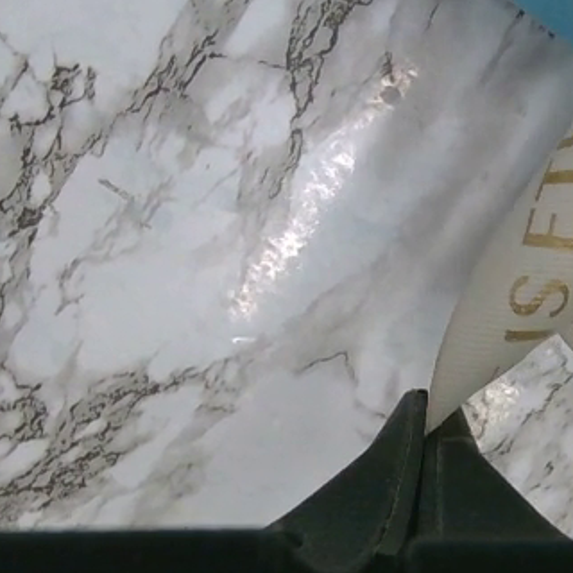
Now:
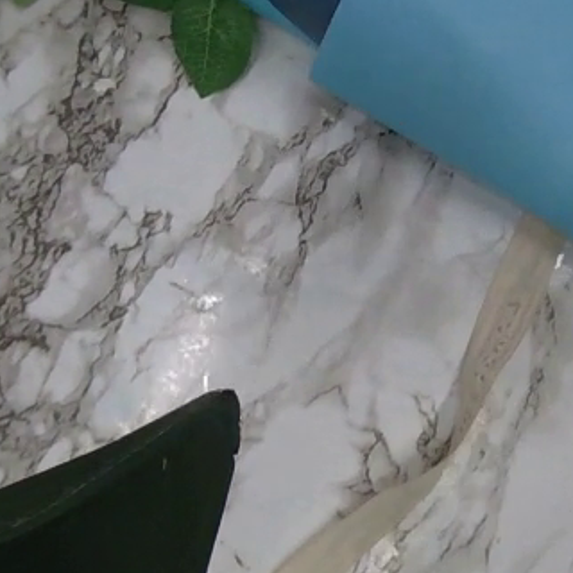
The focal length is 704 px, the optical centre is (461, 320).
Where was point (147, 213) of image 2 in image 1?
[59, 69]
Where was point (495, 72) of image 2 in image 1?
out of view
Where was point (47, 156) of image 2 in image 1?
out of view
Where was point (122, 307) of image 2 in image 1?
[35, 210]
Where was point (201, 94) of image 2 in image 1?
out of view
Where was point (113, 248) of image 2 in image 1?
[14, 120]
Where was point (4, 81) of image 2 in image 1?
out of view
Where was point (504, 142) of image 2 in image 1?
out of view
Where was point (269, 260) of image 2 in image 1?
[244, 156]
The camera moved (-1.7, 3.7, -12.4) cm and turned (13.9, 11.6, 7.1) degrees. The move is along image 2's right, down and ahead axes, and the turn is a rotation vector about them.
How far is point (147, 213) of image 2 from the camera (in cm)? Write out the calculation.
In image 1: (59, 69)
Lens distortion: small
Corrected for the turn = (59, 69) rotated by (-13.9, -11.6, -7.1) degrees = (-151, 291)
Shift in x = -151 - 147 = -298 px
Pixels from centre = -151 - 461 = -612 px
Depth = (focal length * move right - pixels from centre * move ahead) / shift = (704 * (-1.7) - (-612) * (-12.4)) / (-298) = (-1196.8 - 7588.8) / (-298) = -8785.6 / (-298) = 29.5 cm
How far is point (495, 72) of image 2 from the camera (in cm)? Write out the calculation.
In image 1: out of view, so can't triangulate
Estimated depth ~ 25.5 cm
